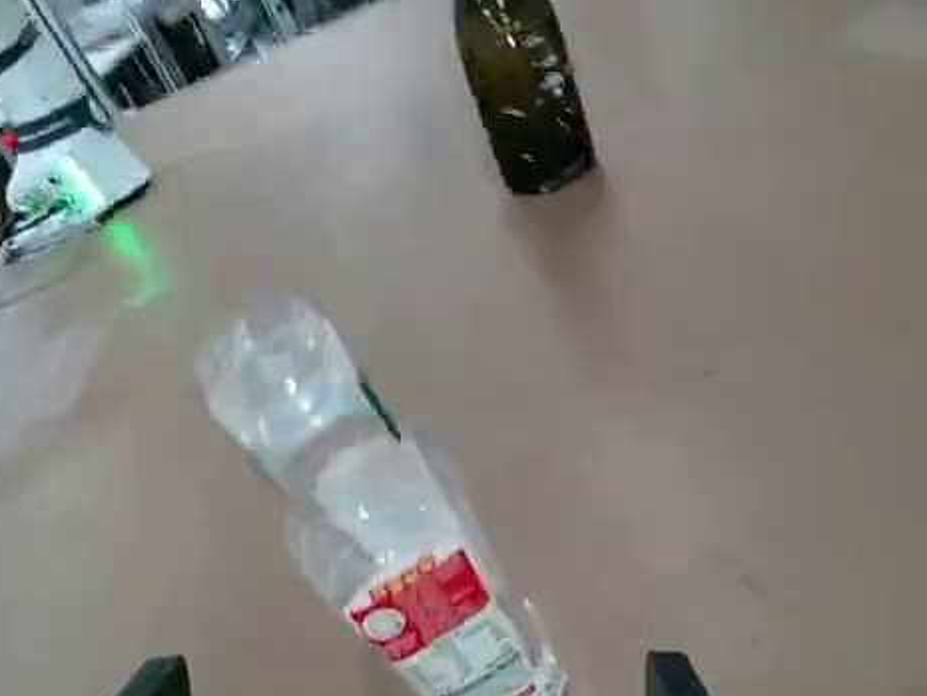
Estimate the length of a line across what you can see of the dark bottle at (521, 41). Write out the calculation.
True span ~ 8.1 cm
Edge pixels: (461, 58), (559, 31)
Apparent span = sqrt((559 - 461)**2 + (58 - 31)**2) = 102 px
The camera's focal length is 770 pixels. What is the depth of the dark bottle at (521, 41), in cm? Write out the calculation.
Depth = focal length * true span / apparent span = 770 * 8.1 / 102 = 61.1 cm
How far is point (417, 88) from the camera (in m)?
1.053
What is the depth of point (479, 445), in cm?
45.1
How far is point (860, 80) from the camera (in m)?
0.623
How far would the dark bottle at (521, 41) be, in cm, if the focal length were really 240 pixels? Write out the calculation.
Depth = focal length * true span / apparent span = 240 * 8.1 / 102 = 19.1 cm
